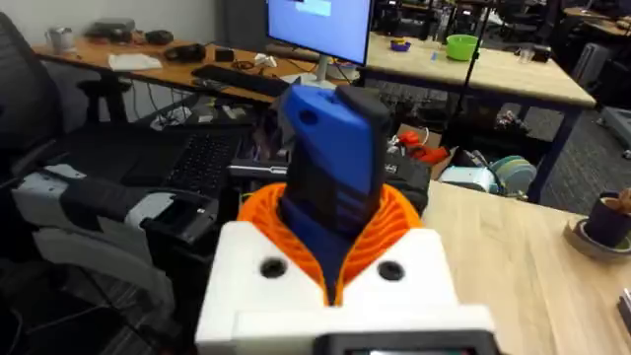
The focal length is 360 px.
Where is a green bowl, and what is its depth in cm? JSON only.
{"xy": [460, 42], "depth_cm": 237.6}
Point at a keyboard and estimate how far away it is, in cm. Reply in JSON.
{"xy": [270, 87], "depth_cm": 166.1}
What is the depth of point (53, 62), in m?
1.677
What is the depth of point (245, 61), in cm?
196.4
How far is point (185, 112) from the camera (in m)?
3.079
